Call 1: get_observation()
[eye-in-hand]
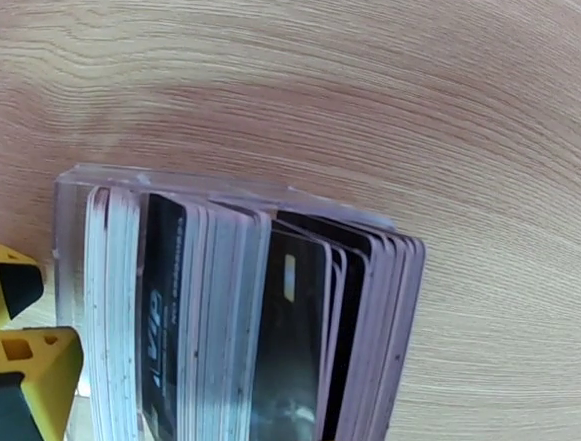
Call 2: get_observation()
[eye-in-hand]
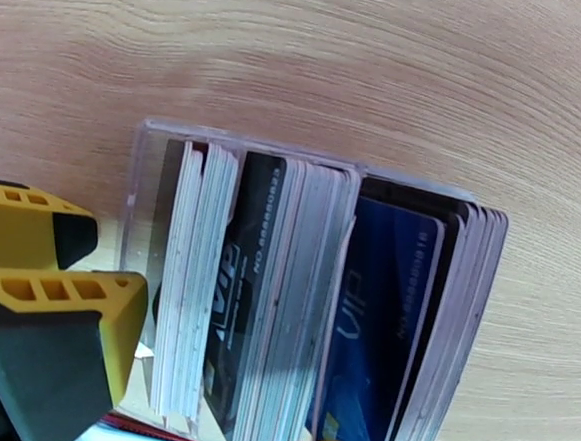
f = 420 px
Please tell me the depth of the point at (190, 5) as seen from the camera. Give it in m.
0.158
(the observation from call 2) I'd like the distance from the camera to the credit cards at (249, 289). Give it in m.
0.110
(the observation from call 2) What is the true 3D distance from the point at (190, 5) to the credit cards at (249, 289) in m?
0.125
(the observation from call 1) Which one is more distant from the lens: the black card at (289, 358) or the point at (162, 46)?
point at (162, 46)
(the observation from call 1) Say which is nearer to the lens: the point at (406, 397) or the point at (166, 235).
point at (166, 235)
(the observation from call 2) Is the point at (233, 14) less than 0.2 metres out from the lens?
Yes.
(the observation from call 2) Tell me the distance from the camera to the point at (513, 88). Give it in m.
0.166
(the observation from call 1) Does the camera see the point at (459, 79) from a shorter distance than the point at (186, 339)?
No.
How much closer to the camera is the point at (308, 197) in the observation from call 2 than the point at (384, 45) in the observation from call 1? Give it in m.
0.054
